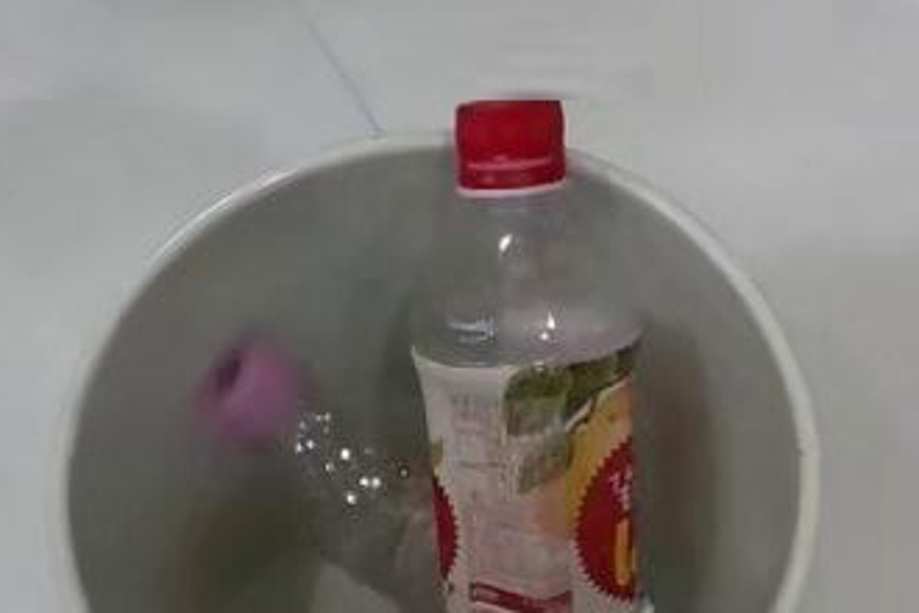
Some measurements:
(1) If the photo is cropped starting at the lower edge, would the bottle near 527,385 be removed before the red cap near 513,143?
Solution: yes
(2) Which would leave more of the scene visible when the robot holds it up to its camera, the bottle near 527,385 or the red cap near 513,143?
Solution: the red cap
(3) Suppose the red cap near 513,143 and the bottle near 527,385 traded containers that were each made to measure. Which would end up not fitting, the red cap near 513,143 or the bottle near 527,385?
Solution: the bottle
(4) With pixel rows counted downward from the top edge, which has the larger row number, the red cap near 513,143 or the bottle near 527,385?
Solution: the bottle
